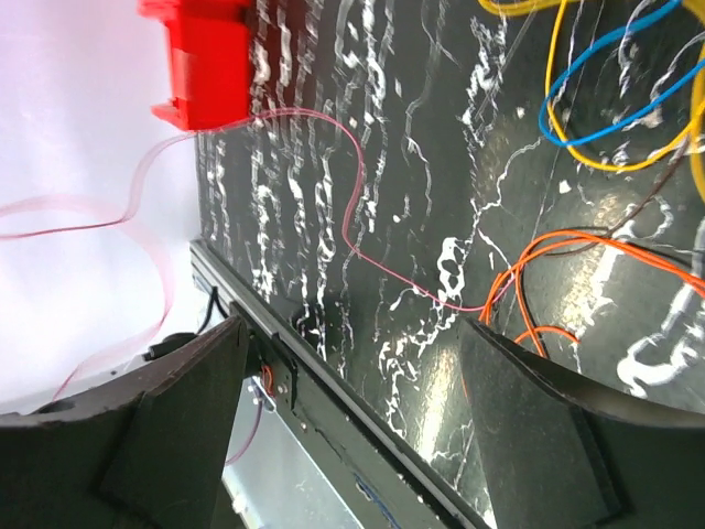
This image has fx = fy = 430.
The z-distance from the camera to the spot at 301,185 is 445 mm.
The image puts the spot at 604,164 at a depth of 205 mm.
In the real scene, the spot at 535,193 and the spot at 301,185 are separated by 262 mm, point to point.
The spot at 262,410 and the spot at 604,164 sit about 607 mm from each other.
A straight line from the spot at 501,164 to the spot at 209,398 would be 211 mm long.
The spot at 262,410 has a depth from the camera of 678 mm.
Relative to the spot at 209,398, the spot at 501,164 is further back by 144 mm.
